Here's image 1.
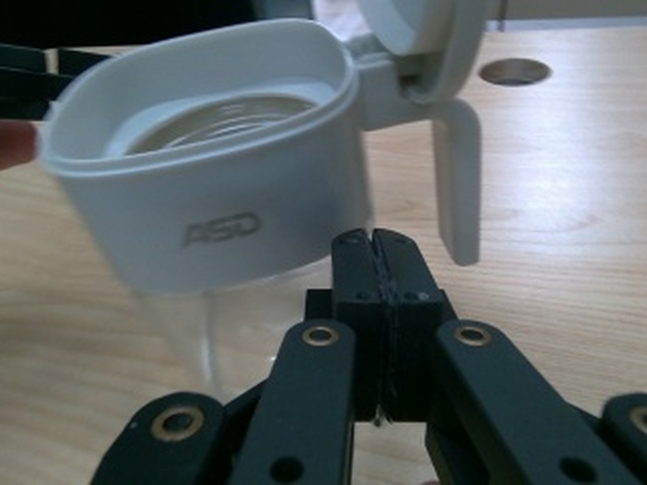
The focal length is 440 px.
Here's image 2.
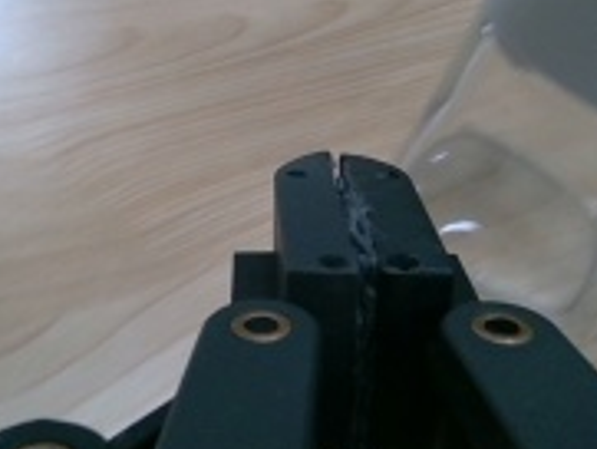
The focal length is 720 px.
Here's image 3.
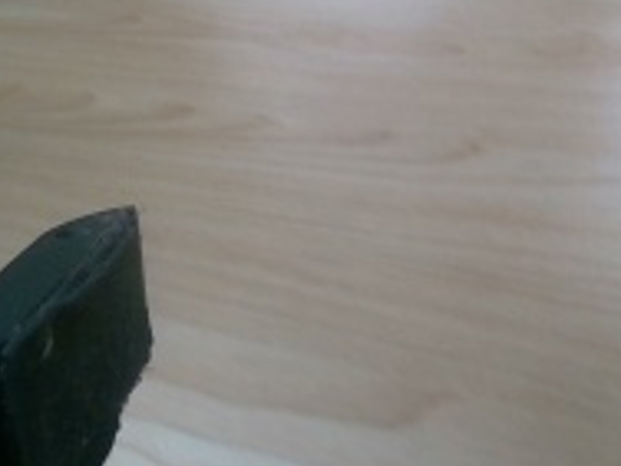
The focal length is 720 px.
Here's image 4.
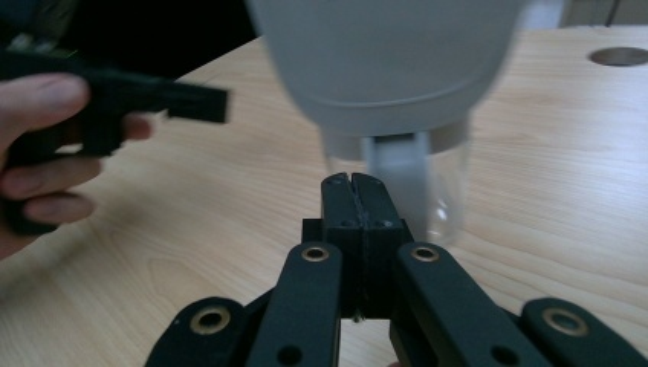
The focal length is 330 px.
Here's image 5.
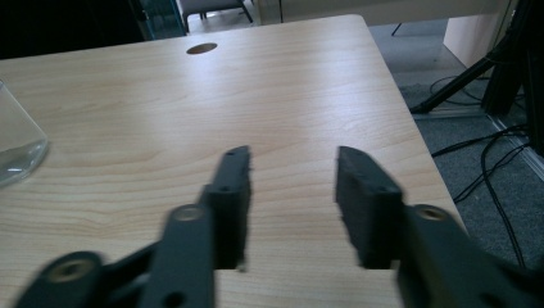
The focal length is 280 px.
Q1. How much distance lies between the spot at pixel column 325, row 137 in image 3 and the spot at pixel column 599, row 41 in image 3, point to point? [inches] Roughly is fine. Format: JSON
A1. {"estimate_in": 5}

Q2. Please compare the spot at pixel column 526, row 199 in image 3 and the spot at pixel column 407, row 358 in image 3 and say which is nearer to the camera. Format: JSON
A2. {"estimate": "spot at pixel column 407, row 358 in image 3"}

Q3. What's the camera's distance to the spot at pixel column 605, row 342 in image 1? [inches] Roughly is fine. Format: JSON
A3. {"estimate_in": 6}

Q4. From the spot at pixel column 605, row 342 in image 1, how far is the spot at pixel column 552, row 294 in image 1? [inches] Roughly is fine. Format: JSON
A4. {"estimate_in": 1}

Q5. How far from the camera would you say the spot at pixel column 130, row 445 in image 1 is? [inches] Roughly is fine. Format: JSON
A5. {"estimate_in": 2}

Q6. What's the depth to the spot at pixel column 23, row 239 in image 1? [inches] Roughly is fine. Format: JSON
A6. {"estimate_in": 10}

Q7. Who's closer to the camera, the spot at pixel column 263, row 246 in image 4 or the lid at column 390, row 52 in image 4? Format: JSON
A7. {"estimate": "lid at column 390, row 52 in image 4"}

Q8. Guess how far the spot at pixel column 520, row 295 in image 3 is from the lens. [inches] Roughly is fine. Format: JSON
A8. {"estimate_in": 8}

